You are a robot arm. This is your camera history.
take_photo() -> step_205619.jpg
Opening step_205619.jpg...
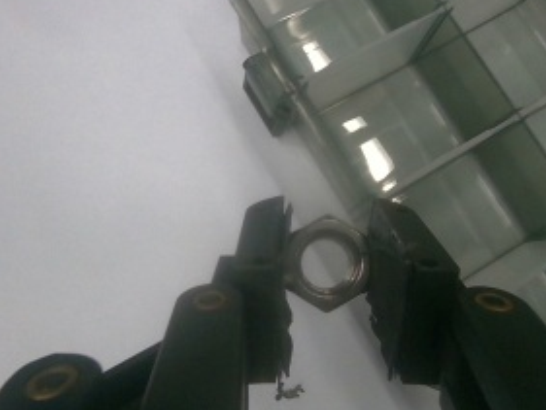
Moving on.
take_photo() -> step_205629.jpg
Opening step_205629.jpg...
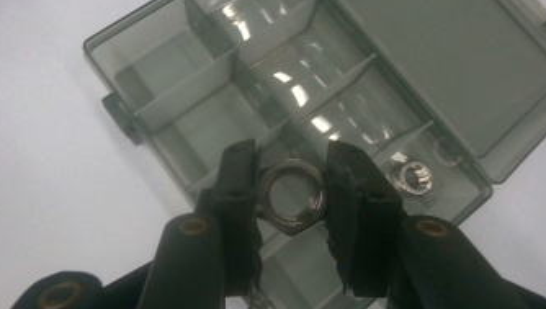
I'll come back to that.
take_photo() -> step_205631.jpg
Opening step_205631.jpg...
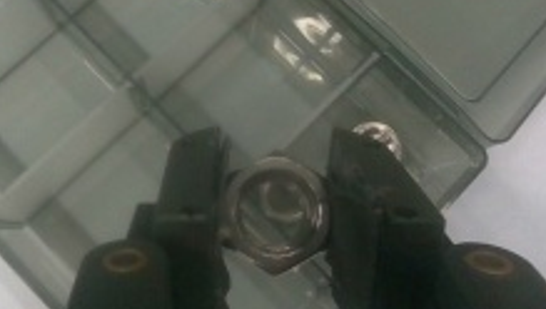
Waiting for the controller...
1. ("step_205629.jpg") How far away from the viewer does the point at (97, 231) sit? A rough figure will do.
The distance between the lens and the point at (97, 231) is 20 centimetres.
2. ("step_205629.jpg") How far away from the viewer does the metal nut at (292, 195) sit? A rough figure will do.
Looking through the camera, the metal nut at (292, 195) is about 10 centimetres away.
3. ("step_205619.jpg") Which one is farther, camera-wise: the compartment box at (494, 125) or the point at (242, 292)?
When the compartment box at (494, 125) and the point at (242, 292) are compared by camera distance, the farther is the compartment box at (494, 125).
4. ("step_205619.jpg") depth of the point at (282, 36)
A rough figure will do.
Measured from the camera, the point at (282, 36) is 19 centimetres away.
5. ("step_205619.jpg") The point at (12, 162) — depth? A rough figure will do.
Seen from the camera, the point at (12, 162) lies at a depth of 18 centimetres.
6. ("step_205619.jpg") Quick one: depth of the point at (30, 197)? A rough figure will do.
In camera coordinates, the point at (30, 197) has a depth of 18 centimetres.
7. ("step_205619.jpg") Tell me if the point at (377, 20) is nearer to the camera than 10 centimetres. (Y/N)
N
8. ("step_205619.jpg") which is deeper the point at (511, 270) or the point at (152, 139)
Of the point at (511, 270) and the point at (152, 139), the one farther from the camera is the point at (152, 139).
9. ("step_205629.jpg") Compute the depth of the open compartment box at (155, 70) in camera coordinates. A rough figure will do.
In camera coordinates, the open compartment box at (155, 70) has a depth of 22 centimetres.
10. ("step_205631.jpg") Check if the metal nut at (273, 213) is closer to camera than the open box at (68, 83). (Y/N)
Y
